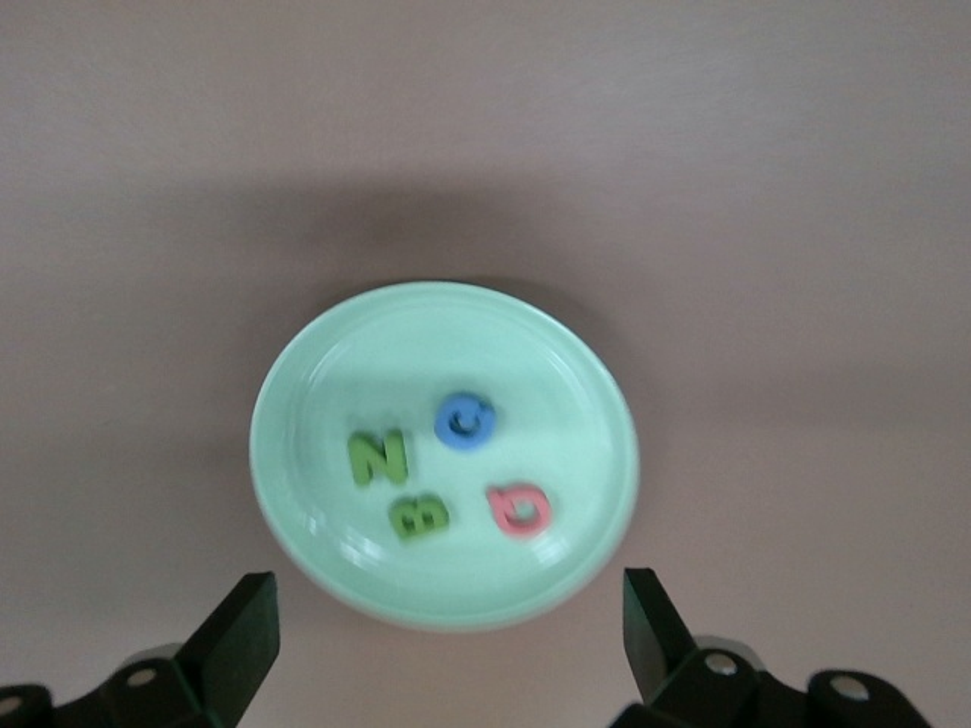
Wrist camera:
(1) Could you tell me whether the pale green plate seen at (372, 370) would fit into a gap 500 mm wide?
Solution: yep
